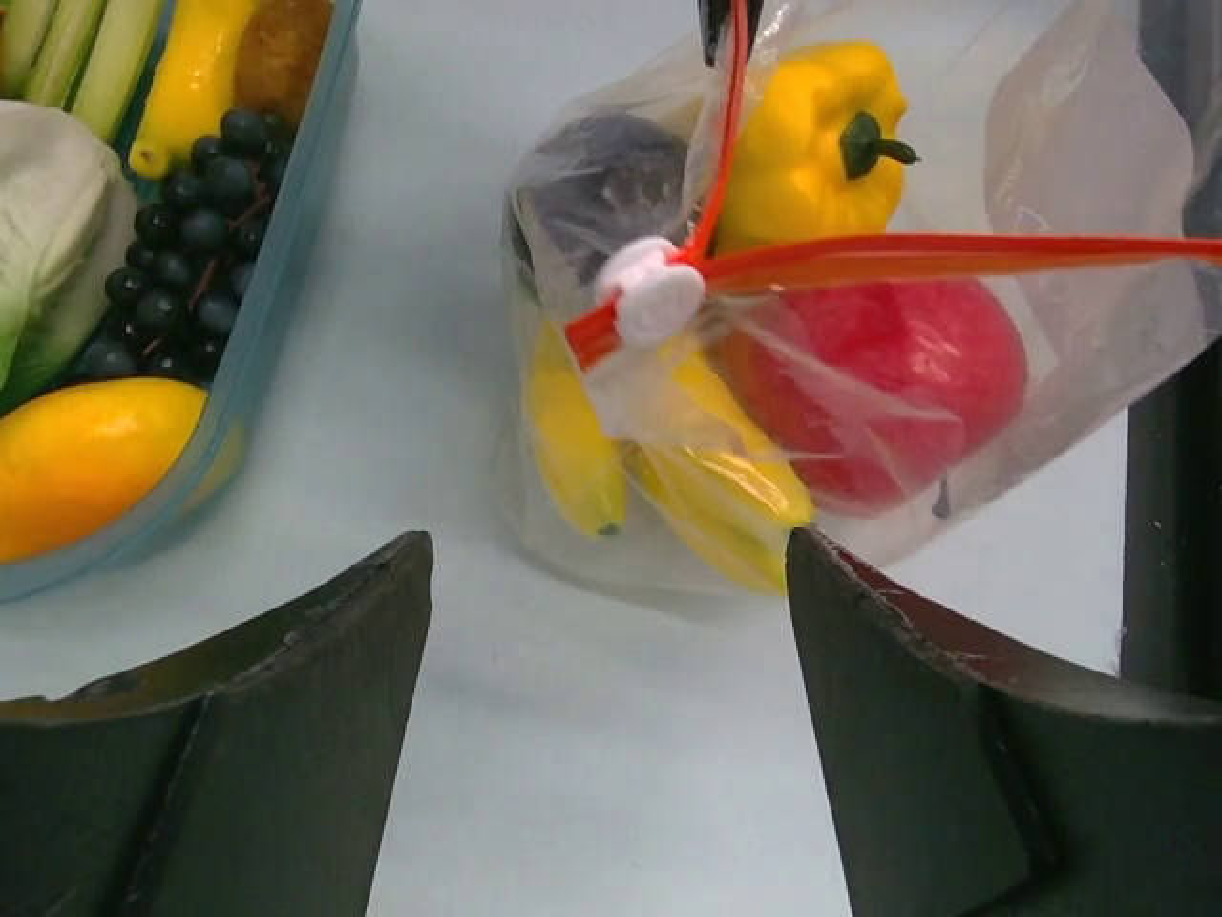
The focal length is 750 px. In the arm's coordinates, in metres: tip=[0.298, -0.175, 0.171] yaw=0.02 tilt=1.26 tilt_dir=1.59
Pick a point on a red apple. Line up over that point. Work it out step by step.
Red apple: pixel (881, 383)
Going straight down, the gripper lands at: (614, 654)
Error right in the picture ≈ 0.072 m
Error up in the picture ≈ 0.056 m
Picture right, in the arm's axes = (cos(yaw), sin(yaw)) = (cos(0.02), sin(0.02)) = (1.000, 0.020)
Picture up, in the arm's axes = (-sin(yaw), cos(yaw)) = (-0.020, 1.000)
Move = error right * picture right + error up * picture up = 0.072 * (1.000, 0.020) + 0.056 * (-0.020, 1.000) = (0.071, 0.057) m
Goal = tip + move = (0.298, -0.175) + (0.071, 0.057) = (0.369, -0.118) m
Length of the move = sqrt(0.071^2 + 0.057^2) = 0.091 m
Lined up before the move (within 0.02 m)? 0.091 >= 0.02, so no
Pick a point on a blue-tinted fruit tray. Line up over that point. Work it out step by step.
Blue-tinted fruit tray: pixel (159, 516)
Going straight down, the gripper lands at: (614, 654)
Error right in the picture ≈ -0.144 m
Error up in the picture ≈ 0.034 m
Picture right, in the arm's axes = (cos(yaw), sin(yaw)) = (cos(0.02), sin(0.02)) = (1.000, 0.020)
Picture up, in the arm's axes = (-sin(yaw), cos(yaw)) = (-0.020, 1.000)
Move = error right * picture right + error up * picture up = -0.144 * (1.000, 0.020) + 0.034 * (-0.020, 1.000) = (-0.145, 0.031) m
Goal = tip + move = (0.298, -0.175) + (-0.145, 0.031) = (0.153, -0.144) m
Length of the move = sqrt((-0.145)^2 + 0.031^2) = 0.148 m
Lined up before the move (within 0.02 m)? 0.148 >= 0.02, so no
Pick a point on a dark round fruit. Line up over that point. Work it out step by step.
Dark round fruit: pixel (205, 230)
Going straight down, the gripper lands at: (614, 654)
Error right in the picture ≈ -0.170 m
Error up in the picture ≈ 0.166 m
Picture right, in the arm's axes = (cos(yaw), sin(yaw)) = (cos(0.02), sin(0.02)) = (1.000, 0.020)
Picture up, in the arm's axes = (-sin(yaw), cos(yaw)) = (-0.020, 1.000)
Move = error right * picture right + error up * picture up = -0.170 * (1.000, 0.020) + 0.166 * (-0.020, 1.000) = (-0.173, 0.163) m
Goal = tip + move = (0.298, -0.175) + (-0.173, 0.163) = (0.125, -0.012) m
Length of the move = sqrt((-0.173)^2 + 0.163^2) = 0.238 m
Lined up before the move (within 0.02 m)? 0.238 >= 0.02, so no
